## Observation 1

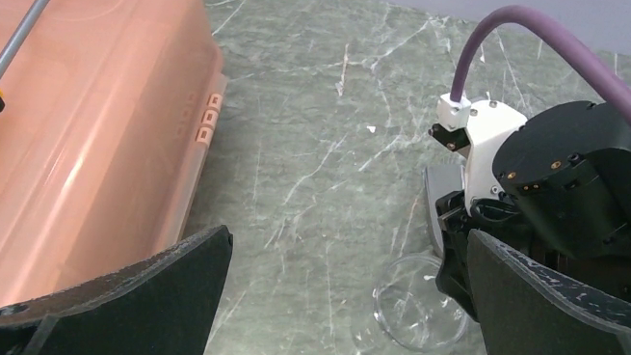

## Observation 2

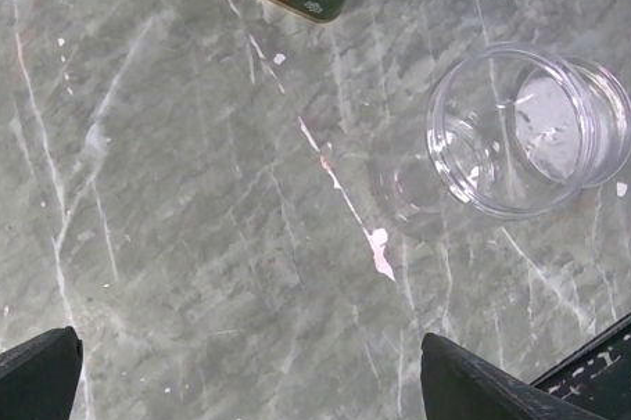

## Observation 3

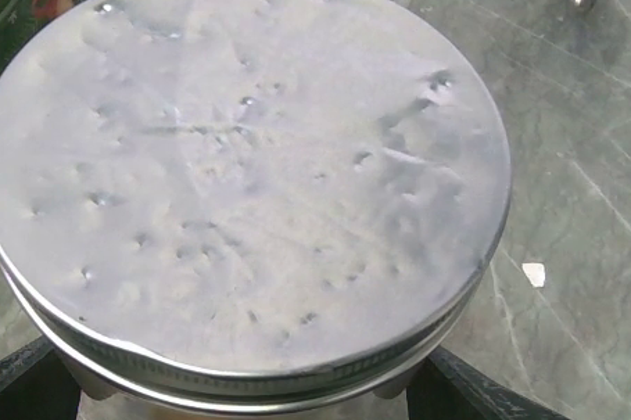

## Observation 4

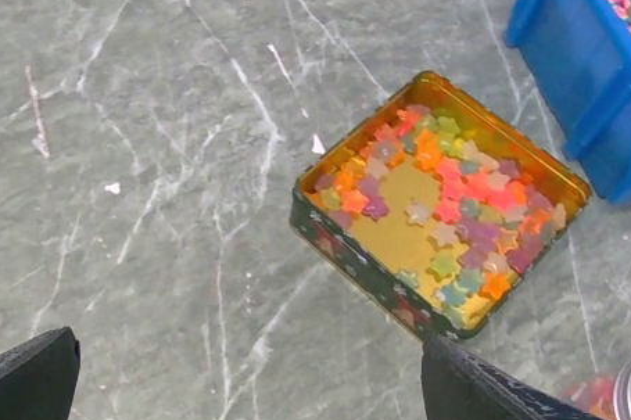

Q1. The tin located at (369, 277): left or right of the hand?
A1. right

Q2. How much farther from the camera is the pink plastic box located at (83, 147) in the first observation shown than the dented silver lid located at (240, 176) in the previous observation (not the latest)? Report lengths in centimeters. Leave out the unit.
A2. 15.2

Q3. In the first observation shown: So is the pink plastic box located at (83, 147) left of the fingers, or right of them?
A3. left

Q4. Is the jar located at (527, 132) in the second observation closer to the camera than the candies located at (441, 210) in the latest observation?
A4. yes

